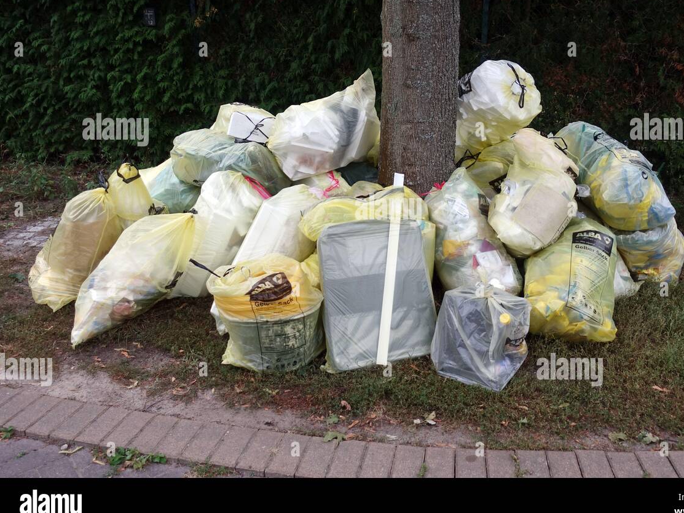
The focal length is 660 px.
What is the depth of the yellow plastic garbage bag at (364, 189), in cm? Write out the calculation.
Edge pixels: (350, 189), (383, 189)
Actual size ≈ 20.4 cm
Apparent size = 383 − 350 = 33 px
Depth = focal length × actual size ÷ apparent size = 660 × 20.4 ÷ 33 = 408.0 cm
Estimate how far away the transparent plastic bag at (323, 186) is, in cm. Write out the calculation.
Edge pixels: (297, 183), (343, 178)
Actual size ≈ 30.6 cm
Apparent size = √((343 − 297)² + (183 − 178)²) = 46 px
Depth = focal length × actual size ÷ apparent size = 660 × 30.6 ÷ 46 = 439.0 cm
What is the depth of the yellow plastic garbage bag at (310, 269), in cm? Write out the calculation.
Edge pixels: (315, 251), (321, 290)
Actual size ≈ 21.6 cm
Apparent size = √((321 − 315)² + (290 − 251)²) = 39 px
Depth = focal length × actual size ÷ apparent size = 660 × 21.6 ÷ 39 = 365.5 cm
